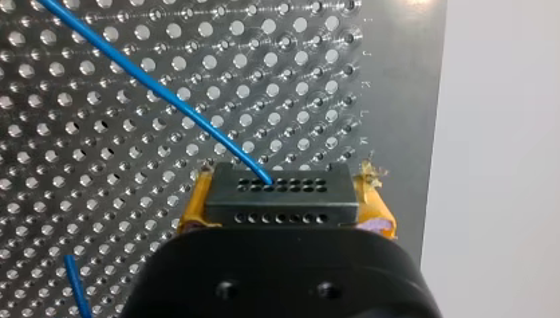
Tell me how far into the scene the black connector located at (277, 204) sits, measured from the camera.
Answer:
11.3 centimeters.
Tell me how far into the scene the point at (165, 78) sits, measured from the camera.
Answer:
26.9 centimeters.
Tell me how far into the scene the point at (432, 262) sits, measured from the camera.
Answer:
34.2 centimeters.
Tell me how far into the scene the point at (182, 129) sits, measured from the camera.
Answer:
28.2 centimeters.
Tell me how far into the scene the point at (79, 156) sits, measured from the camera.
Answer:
29.2 centimeters.
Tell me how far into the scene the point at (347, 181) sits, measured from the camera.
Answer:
12.3 centimeters.
